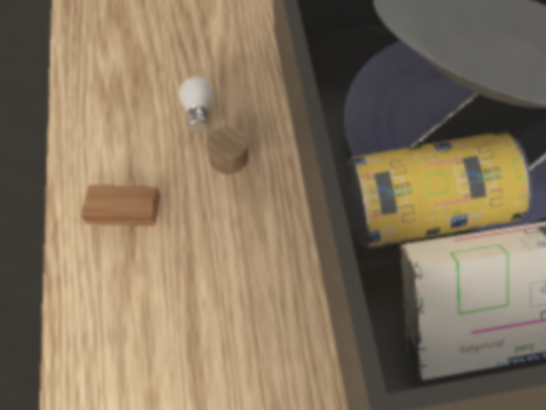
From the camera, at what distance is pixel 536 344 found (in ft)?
1.527

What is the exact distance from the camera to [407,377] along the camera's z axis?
49.1 centimetres

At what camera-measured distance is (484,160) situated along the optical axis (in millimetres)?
457

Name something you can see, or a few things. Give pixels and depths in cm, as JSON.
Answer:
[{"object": "can", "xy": [437, 188], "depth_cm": 45.4}, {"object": "bulb", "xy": [197, 101], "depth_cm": 59.5}, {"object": "box", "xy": [524, 292], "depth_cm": 44.8}, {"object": "block", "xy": [120, 205], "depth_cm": 55.6}]

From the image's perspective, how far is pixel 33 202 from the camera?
4.996ft

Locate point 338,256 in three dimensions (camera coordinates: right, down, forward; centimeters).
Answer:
(4.0, 3.1, 41.2)

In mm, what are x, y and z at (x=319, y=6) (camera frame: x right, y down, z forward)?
(43, -187, 630)

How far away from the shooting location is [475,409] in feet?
1.289

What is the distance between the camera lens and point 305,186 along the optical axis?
0.572 metres

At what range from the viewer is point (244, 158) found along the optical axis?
0.580m

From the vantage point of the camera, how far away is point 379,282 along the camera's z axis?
20.79 inches
